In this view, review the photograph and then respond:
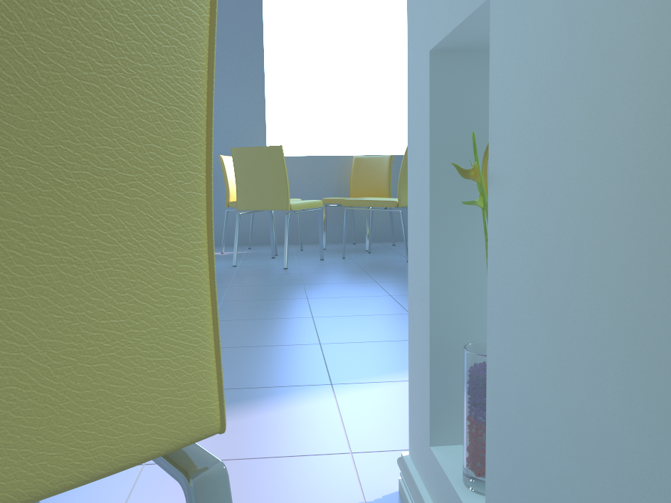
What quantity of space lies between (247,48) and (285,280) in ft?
8.31

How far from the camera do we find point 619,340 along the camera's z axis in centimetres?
35

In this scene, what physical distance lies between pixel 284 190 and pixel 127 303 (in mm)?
3341

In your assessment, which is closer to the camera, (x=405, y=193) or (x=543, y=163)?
(x=543, y=163)

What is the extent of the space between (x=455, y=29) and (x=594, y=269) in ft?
1.21

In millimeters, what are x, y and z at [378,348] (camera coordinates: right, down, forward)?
(124, 278, 1797)

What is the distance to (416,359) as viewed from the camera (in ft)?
2.85

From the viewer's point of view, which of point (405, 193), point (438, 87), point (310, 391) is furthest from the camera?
point (405, 193)

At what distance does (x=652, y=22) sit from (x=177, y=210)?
0.25 m

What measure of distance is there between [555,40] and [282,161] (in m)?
3.19

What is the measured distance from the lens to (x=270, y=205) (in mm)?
3637

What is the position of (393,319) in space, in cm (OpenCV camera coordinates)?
(20, 24, 220)

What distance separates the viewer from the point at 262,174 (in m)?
3.62

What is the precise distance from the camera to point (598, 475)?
0.37 meters

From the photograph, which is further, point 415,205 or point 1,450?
point 415,205

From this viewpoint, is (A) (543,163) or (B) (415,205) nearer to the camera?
(A) (543,163)

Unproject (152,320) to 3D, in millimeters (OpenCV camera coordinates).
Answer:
(-86, 33, 298)

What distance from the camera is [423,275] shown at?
32.2 inches

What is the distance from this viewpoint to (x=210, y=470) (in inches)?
13.2

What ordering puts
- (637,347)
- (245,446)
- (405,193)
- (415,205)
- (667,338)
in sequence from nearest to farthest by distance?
(667,338), (637,347), (415,205), (245,446), (405,193)

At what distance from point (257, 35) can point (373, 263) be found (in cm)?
227

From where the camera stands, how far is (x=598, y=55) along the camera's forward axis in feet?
1.19

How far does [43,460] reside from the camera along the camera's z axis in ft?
0.85
